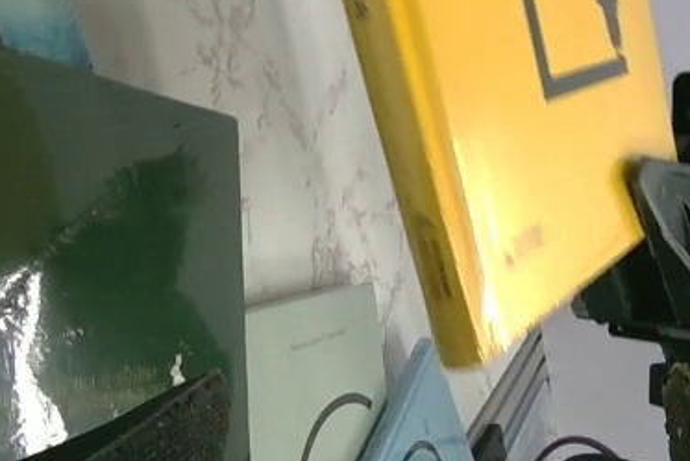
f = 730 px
Input: If the teal book at [315, 345] gets picked up only if it is not closer to the camera than the green book at [47, 239], does the teal book at [315, 345] get picked up? Format: JSON
Output: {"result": "yes"}
Input: In the camera image, which way does the gripper travel when it goes straight from the green book at [47, 239] over to the teal book at [315, 345]: right or left? Format: JSON
Output: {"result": "right"}
Input: Packing a shelf left to right in the order shown in the photo, does the teal book at [315, 345] go in before or after the green book at [47, 239]? Format: JSON
Output: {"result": "after"}
